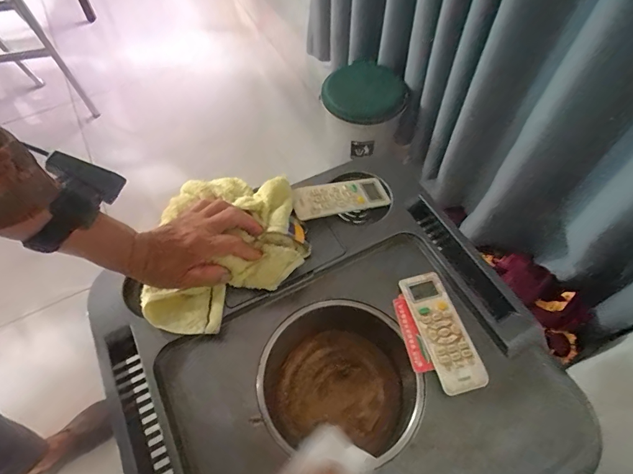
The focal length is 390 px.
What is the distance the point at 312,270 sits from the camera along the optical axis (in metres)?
0.478

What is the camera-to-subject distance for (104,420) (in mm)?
883

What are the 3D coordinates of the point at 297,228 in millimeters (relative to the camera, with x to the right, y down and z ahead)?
(-23, -11, 481)

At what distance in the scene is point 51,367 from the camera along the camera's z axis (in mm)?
1656

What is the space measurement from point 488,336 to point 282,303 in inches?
9.26

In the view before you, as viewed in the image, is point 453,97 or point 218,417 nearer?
point 218,417

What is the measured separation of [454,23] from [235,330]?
33.25 inches

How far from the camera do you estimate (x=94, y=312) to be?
1.450 feet

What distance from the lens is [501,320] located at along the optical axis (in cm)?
43.2

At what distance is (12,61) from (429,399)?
72.04 inches

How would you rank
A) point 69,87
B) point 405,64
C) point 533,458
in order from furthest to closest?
point 69,87, point 405,64, point 533,458

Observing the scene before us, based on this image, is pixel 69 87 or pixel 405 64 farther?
pixel 69 87

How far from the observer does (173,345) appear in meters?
0.428

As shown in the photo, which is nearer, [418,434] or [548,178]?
[418,434]

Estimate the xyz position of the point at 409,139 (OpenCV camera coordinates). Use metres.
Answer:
(0.305, -0.320, 1.270)

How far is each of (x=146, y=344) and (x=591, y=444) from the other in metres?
0.465

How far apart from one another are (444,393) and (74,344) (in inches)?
69.64

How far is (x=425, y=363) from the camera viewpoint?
0.419 metres

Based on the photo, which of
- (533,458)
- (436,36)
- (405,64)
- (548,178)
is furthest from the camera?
(405,64)

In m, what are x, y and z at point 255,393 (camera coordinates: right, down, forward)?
(-0.065, 0.167, 0.415)

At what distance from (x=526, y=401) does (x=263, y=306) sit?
0.299 m

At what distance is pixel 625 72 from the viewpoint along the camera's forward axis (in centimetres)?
33.9

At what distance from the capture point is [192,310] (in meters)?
0.439
